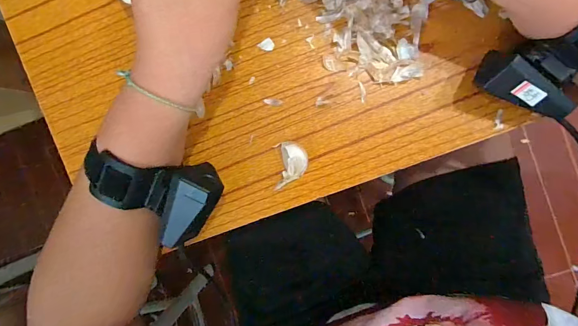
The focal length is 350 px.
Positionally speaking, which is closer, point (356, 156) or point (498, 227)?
point (356, 156)

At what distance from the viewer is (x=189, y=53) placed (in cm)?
22.0

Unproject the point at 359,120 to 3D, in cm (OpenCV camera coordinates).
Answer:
(6.1, -3.7, 30.1)

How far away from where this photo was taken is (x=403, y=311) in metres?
0.31

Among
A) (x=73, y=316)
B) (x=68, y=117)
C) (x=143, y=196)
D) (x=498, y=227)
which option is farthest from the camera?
(x=498, y=227)

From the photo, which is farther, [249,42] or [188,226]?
[249,42]

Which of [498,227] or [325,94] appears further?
[498,227]

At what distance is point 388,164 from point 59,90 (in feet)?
1.01

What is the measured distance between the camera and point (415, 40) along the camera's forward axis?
0.29 m

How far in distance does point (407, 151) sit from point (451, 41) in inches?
3.91

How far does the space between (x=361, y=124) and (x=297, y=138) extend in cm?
5.8

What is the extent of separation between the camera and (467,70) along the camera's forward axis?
0.29 metres

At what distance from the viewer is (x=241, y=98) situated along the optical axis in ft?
1.01

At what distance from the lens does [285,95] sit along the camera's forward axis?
0.30 meters

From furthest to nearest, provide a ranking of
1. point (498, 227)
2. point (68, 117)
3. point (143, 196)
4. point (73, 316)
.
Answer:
point (498, 227), point (68, 117), point (73, 316), point (143, 196)

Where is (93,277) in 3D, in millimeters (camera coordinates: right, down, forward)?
(-163, 95, 289)

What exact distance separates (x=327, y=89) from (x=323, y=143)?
0.05 m

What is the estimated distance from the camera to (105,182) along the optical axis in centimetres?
24.4

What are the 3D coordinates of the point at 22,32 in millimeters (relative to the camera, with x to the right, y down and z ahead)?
(-245, -120, 317)

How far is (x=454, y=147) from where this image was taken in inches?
11.67

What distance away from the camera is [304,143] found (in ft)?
1.01

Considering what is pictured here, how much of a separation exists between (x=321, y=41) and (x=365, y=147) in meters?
0.10

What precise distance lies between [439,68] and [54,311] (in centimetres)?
37.9
